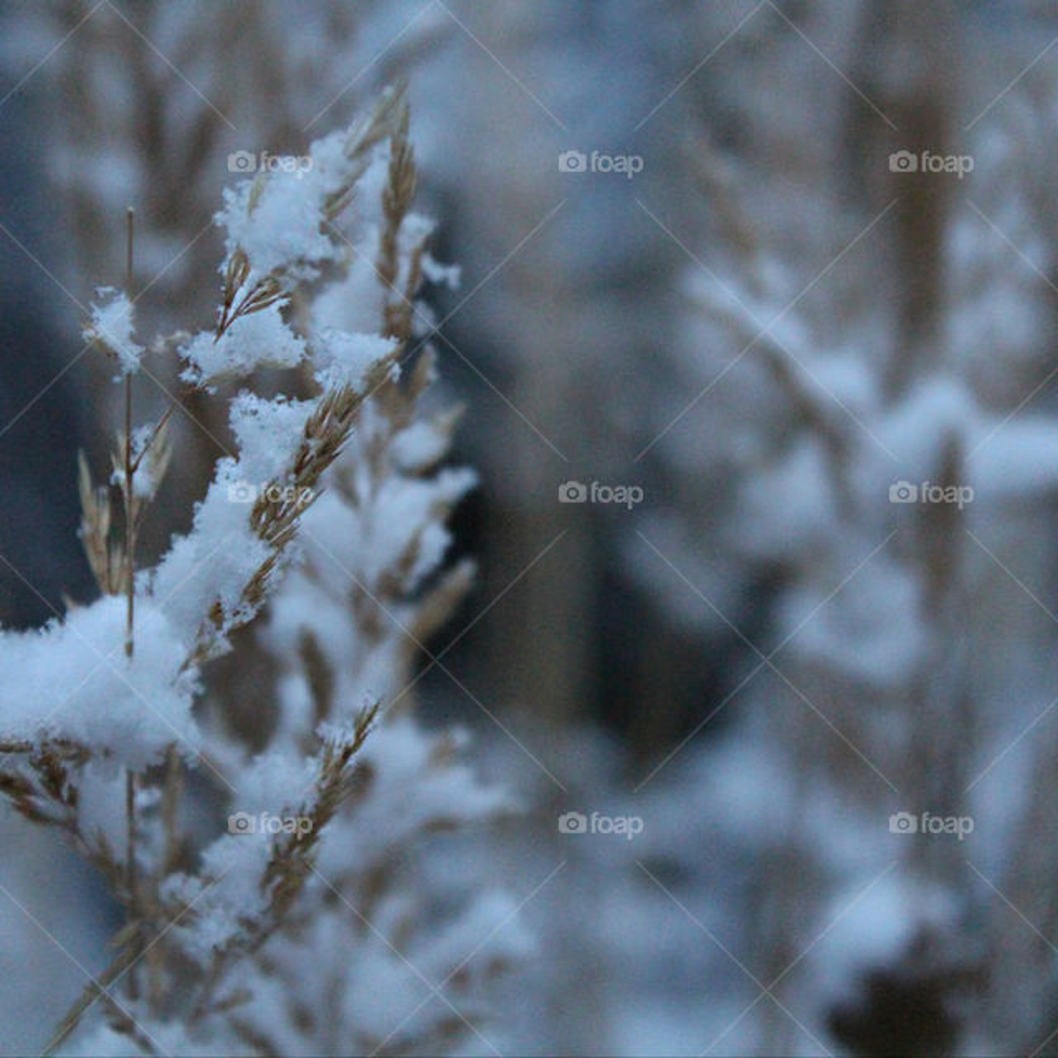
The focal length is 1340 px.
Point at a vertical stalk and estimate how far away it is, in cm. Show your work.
Pixel: (129, 637)
Opposite edges: (129, 207), (136, 994)
Size in the image = √((136 - 129)² + (994 - 207)²) = 787 px
Real size ≈ 8.0 cm
Depth = focal length × real size / size in the image = 1340 × 8.0 / 787 = 13.6 cm
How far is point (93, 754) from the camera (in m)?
0.147
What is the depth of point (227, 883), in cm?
15.1
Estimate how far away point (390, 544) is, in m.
0.190
